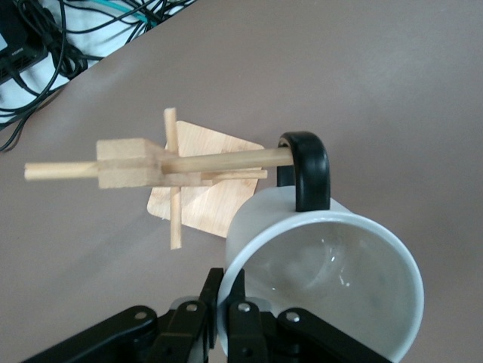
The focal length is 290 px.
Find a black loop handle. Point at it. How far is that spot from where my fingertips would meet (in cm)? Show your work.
Where the fingertips would meet: pixel (225, 295), depth ≈ 16.4 cm
Black loop handle: pixel (308, 169), depth ≈ 12.9 cm
Forward = object depth - fingertip depth = 12.9 - 16.4 = -3.5 cm
Right of the fingertips ≈ 3.9 cm
Down from the fingertips ≈ -6.9 cm
Straight-line distance = √(forward² + right² + down²) = √((-3.5)² + 3.9² + (-6.9)²) = 8.7 cm
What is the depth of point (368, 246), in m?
0.17
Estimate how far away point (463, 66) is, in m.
0.49
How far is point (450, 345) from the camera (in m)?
0.49
